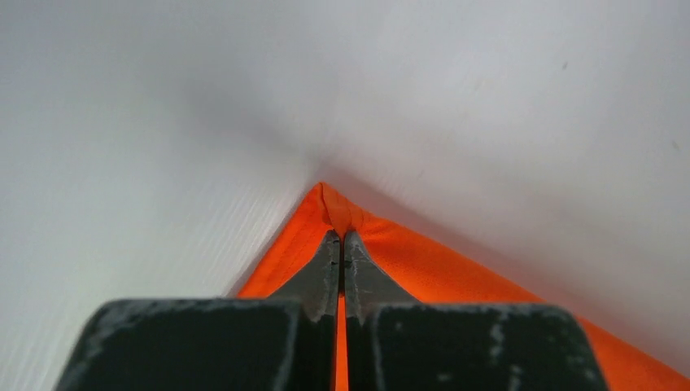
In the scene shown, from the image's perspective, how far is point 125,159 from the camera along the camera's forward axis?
0.172 meters

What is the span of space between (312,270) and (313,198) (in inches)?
3.87

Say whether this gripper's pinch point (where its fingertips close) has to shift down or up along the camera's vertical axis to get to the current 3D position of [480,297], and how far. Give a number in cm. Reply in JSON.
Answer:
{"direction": "down", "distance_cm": 4.3}

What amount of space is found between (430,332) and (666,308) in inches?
14.22

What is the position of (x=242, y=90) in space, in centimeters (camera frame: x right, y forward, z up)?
(-5.3, 17.4, 5.3)

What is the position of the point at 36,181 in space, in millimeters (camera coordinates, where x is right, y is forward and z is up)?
(-150, 167, 7)

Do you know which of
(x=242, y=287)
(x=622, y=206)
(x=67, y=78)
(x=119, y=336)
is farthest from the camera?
(x=622, y=206)

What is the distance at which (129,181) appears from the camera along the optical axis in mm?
176

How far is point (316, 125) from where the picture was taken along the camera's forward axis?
0.611ft

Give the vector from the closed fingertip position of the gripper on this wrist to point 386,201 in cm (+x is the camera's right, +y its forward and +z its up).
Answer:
(2.5, 5.7, 1.6)

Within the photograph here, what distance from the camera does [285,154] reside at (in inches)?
7.37

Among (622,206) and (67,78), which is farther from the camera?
(622,206)

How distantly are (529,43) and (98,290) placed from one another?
275 mm

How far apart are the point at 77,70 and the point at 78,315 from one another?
12.9 cm

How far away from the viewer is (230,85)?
173mm

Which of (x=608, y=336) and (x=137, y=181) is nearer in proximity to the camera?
(x=137, y=181)

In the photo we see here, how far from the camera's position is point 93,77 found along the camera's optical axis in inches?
6.31

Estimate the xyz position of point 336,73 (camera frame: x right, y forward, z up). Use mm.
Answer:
(-6, 181, 63)

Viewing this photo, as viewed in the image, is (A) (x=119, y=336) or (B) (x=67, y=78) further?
(B) (x=67, y=78)

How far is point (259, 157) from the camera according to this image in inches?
7.29

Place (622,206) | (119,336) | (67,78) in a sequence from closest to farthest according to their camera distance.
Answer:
(119,336)
(67,78)
(622,206)

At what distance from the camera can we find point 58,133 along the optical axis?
16.4 cm

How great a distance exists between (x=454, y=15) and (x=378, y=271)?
0.501ft

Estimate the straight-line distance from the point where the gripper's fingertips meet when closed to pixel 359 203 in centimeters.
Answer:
5.7

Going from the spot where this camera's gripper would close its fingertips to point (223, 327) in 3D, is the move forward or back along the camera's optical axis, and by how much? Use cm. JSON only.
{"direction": "back", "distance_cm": 11.6}

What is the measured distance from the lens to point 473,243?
0.227 metres

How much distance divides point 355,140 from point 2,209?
17.7 cm
